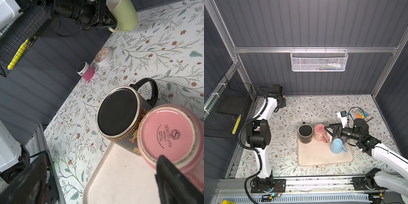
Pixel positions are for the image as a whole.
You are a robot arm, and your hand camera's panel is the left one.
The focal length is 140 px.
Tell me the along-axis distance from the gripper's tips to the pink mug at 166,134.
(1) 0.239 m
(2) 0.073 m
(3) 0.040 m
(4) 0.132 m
2

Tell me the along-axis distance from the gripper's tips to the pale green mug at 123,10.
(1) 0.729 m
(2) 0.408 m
2

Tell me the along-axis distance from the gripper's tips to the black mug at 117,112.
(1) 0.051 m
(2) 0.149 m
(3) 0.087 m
2

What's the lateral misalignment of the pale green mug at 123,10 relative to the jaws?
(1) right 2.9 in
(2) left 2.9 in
1

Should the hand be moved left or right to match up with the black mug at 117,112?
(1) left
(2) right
2

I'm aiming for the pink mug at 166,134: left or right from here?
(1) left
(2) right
2

